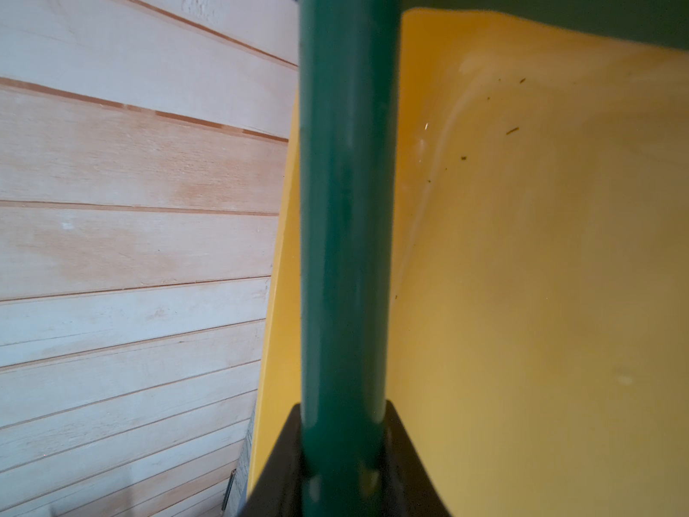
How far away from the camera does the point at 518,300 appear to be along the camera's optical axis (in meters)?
0.122

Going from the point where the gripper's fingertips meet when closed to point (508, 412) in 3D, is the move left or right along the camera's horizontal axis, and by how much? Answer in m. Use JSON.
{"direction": "right", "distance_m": 0.072}

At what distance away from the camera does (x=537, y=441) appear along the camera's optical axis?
0.397 feet

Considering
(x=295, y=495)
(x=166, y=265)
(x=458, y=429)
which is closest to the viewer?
(x=295, y=495)

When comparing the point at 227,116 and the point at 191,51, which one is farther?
the point at 227,116

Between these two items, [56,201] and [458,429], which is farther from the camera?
[56,201]

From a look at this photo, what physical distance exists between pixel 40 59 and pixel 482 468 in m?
0.297

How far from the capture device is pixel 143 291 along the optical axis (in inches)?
9.99

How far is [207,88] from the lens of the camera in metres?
0.193

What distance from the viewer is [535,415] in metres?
0.120

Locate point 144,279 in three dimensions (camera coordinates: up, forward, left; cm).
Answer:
(-1.7, 24.8, 17.2)

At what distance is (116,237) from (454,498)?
0.899ft

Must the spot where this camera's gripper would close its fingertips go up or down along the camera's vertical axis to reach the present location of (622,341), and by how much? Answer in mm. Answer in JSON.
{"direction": "up", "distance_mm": 24}

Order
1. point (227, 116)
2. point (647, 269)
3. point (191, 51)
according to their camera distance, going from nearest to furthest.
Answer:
point (647, 269)
point (191, 51)
point (227, 116)

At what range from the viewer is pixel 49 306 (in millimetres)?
222

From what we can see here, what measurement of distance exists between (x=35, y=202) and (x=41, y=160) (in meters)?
0.028

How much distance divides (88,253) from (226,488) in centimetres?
59.3

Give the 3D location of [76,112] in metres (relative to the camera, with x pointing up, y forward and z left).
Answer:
(0.080, 0.168, 0.157)

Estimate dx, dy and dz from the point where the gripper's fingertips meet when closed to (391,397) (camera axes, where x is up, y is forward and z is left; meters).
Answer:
(-0.033, 0.090, -0.030)

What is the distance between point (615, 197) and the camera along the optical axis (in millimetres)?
95

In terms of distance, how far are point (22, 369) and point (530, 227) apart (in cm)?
37.8

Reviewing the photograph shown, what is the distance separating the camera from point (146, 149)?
196 millimetres

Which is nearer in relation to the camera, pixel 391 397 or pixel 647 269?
pixel 647 269

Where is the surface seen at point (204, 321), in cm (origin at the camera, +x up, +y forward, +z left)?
(-6.3, 30.9, 15.0)

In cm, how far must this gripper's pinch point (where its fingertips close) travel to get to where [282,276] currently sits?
7.3

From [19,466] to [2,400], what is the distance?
108 millimetres

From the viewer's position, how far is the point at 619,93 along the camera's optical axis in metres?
0.090
